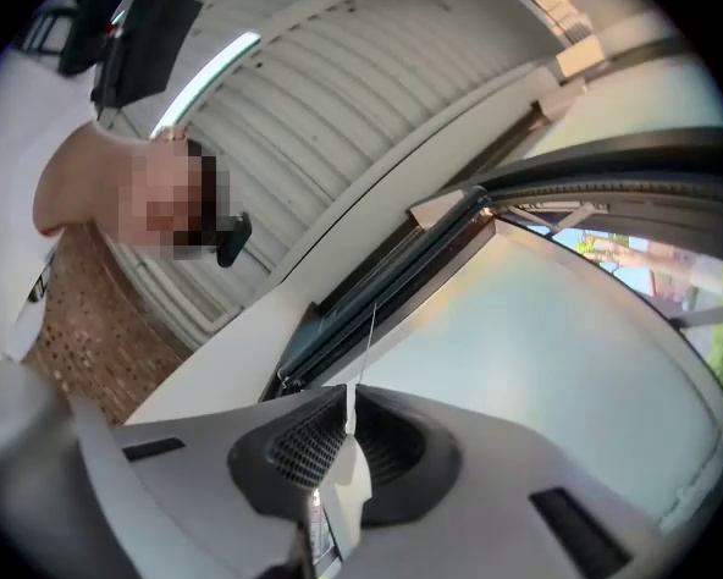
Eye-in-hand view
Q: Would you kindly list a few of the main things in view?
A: A person, windows, a light, gripper jaws
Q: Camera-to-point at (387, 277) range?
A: 0.483 m
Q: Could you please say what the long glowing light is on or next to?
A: The ribbed, pale ceiling
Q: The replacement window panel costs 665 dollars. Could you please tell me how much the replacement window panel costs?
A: 665 dollars
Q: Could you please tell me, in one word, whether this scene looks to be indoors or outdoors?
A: Indoors
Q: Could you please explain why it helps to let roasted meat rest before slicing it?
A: Resting helps the meat keep more of its juices when it is cut.
